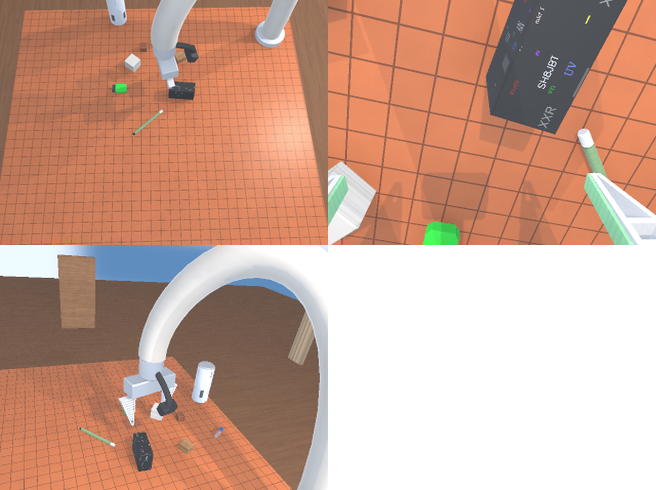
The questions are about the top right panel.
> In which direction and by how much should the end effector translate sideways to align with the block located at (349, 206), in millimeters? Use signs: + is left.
77
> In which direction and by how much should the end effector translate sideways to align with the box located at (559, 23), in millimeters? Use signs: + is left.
-34
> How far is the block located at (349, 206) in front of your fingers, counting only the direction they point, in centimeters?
5.5
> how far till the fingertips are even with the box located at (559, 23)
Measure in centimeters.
2.9
